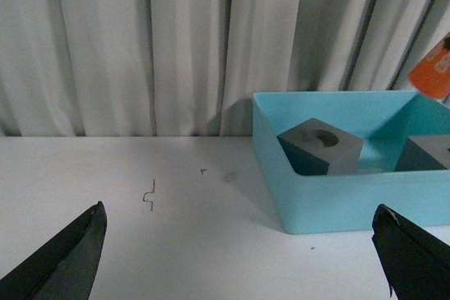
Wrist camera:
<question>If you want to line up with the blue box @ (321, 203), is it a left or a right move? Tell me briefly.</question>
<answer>Right, no doubt.</answer>
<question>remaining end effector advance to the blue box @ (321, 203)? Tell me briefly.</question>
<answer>Approx. 0.224 m.</answer>
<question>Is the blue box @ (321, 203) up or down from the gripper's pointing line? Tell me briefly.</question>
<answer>It's down in the gripper's frame.</answer>
